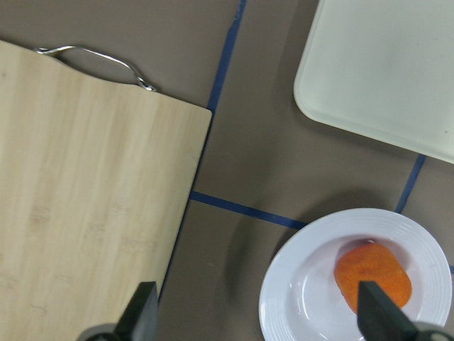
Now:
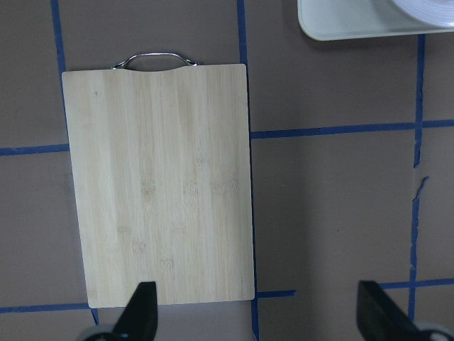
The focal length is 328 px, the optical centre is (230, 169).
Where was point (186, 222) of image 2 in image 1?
[75, 271]
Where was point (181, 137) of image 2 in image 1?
[102, 170]
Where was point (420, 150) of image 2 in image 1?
hidden
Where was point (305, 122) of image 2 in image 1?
[259, 203]
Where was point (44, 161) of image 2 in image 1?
out of view
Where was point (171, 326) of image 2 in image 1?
out of view
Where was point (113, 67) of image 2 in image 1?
[39, 51]
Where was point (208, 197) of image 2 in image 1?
[113, 252]
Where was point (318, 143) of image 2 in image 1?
[266, 231]
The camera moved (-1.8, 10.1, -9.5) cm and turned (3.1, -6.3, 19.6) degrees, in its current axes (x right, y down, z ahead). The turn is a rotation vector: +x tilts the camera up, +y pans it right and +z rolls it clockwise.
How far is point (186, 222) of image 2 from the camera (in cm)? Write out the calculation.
Match in image 1: (75, 271)
Lens distortion: small
Corrected for the turn = (75, 271) rotated by (-3.1, 6.3, -19.6) degrees = (158, 326)
Shift in y = 326 - 222 = 104 px
Pixels from centre = 326 - 169 = 157 px
Depth = (focal length * move down - pixels from centre * move ahead) / shift = (328 * 10.1 - 157 * (-9.5)) / 104 = (3312.8 - (-1491.5)) / 104 = 4804.3 / 104 = 46.2 cm
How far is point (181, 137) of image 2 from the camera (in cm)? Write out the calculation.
Match in image 1: (102, 170)
Lens distortion: small
Corrected for the turn = (102, 170) rotated by (-3.1, 6.3, -19.6) degrees = (151, 223)
Shift in y = 223 - 137 = 86 px
Pixels from centre = 223 - 169 = 54 px
Depth = (focal length * move down - pixels from centre * move ahead) / shift = (328 * 10.1 - 54 * (-9.5)) / 86 = (3312.8 - (-513)) / 86 = 3825.8 / 86 = 44.5 cm
